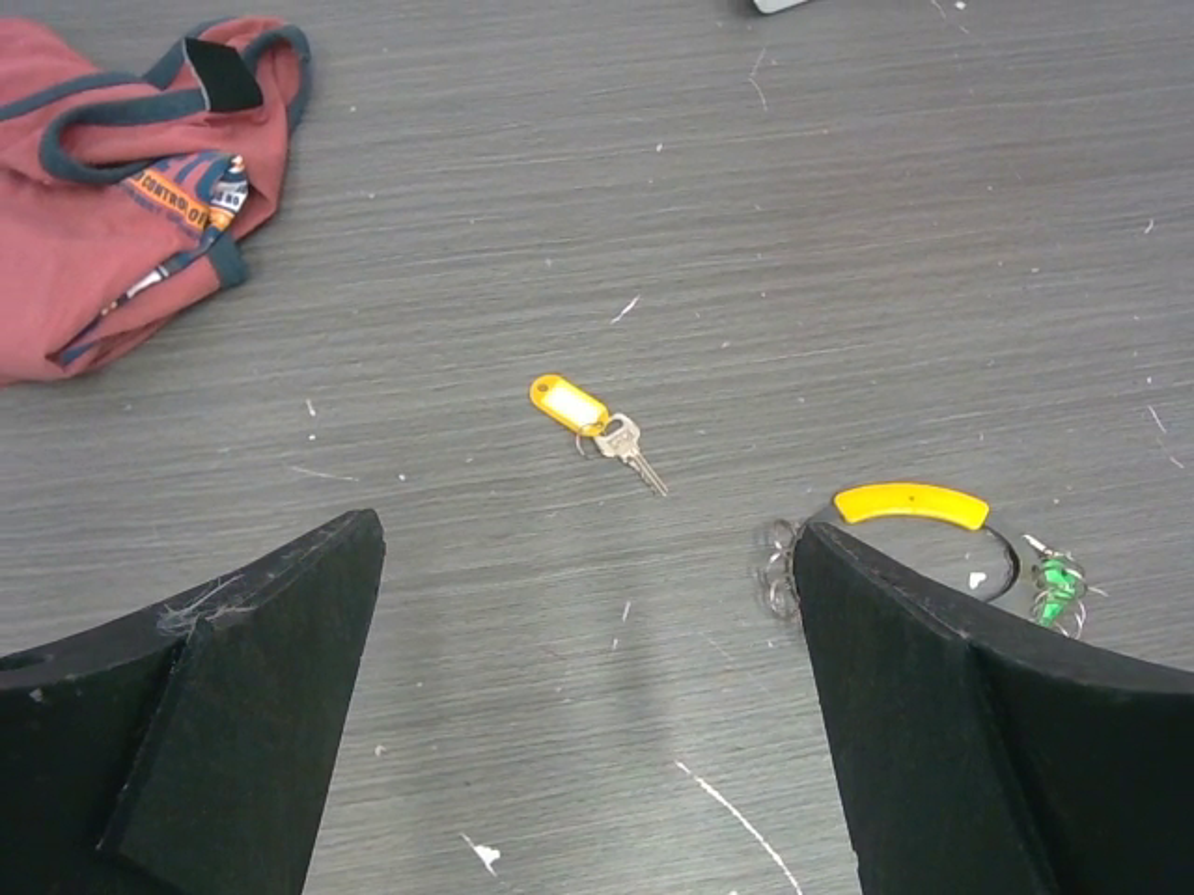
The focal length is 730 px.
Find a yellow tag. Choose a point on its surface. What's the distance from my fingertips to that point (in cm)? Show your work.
Where the fingertips would meet: at (586, 534), depth ≈ 14.9 cm
Yellow tag: at (573, 409), depth ≈ 39.8 cm
Ahead = object depth - fingertip depth = 39.8 - 14.9 = 24.9 cm
Right of the fingertips ≈ -1.1 cm
Down from the fingertips ≈ -4.0 cm
Total distance = √(ahead² + right² + down²) = √(24.9² + (-1.1)² + (-4.0)²) = 25.2 cm
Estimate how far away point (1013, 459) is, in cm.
40.2
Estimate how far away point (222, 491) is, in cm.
38.3
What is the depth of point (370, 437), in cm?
39.5
